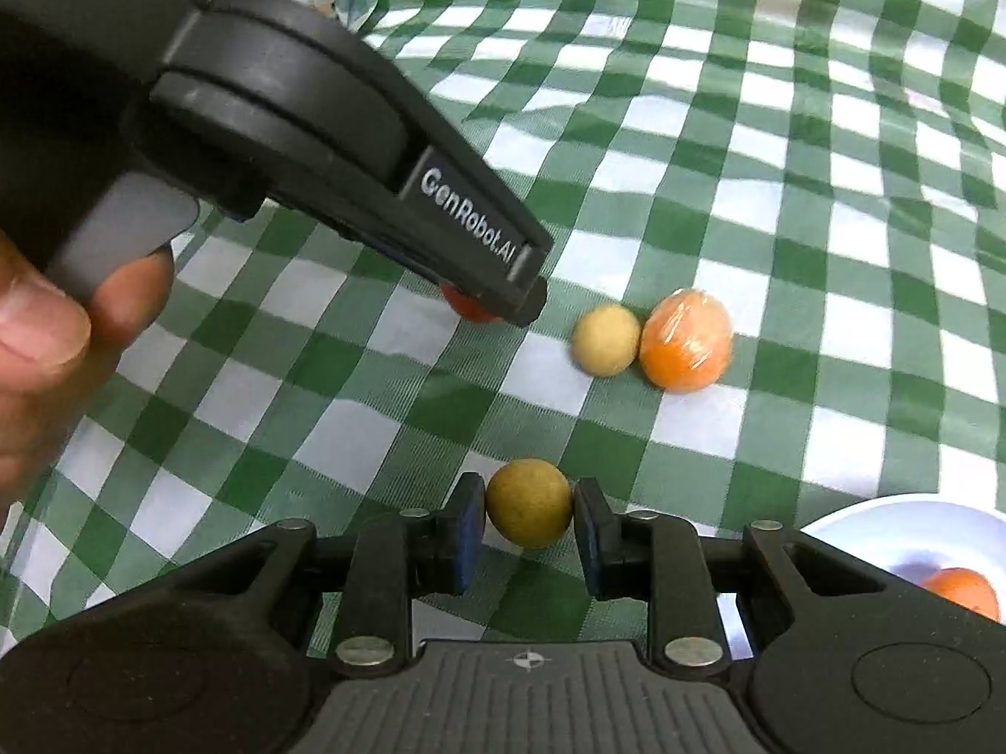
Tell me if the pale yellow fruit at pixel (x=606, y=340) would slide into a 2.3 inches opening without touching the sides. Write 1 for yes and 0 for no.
1
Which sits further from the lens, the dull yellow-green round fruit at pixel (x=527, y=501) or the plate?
The plate.
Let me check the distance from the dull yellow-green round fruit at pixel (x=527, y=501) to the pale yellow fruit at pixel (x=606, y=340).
Around 3.7 inches.
